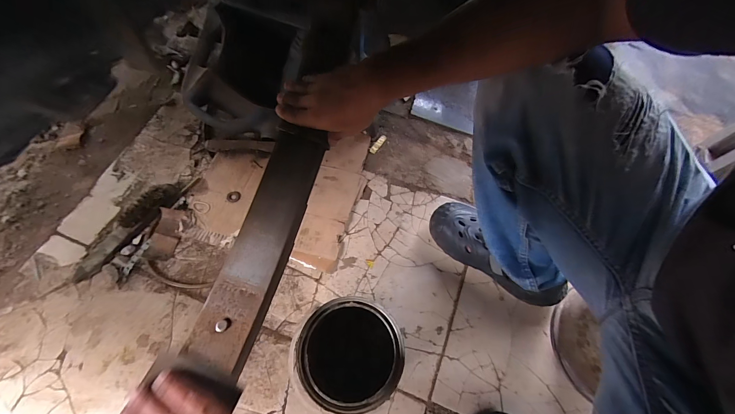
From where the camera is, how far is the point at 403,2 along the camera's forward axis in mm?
802

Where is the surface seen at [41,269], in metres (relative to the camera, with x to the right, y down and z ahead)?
(-0.632, 0.120, 0.605)

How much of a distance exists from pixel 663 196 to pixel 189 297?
73.3 centimetres

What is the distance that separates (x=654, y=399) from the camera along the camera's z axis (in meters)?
0.27

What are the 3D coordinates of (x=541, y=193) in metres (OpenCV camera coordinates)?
(0.200, -0.016, 0.359)

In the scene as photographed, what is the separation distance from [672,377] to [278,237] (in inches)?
16.80

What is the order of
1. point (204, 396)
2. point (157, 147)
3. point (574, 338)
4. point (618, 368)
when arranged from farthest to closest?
point (157, 147), point (574, 338), point (618, 368), point (204, 396)

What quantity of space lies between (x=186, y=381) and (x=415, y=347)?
394 mm

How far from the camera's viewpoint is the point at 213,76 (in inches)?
27.71

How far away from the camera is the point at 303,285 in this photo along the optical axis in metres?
0.63

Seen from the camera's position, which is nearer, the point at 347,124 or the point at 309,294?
the point at 347,124

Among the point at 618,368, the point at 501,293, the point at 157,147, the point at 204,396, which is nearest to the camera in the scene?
the point at 204,396

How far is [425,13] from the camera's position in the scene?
0.86m

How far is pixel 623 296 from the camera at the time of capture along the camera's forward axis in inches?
14.44

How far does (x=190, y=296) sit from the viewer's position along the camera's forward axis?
1.983 feet

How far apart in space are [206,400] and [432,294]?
0.43 metres

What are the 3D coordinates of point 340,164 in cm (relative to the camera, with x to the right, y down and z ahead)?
(-6.6, -10.2, 75.3)

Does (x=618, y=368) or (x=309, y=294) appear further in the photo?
(x=309, y=294)

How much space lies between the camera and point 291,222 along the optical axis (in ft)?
1.35

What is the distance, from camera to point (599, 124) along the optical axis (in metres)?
0.31

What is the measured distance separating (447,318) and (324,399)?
11.38 inches

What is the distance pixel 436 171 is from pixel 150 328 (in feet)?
2.20

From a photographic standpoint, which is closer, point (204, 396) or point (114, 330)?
point (204, 396)
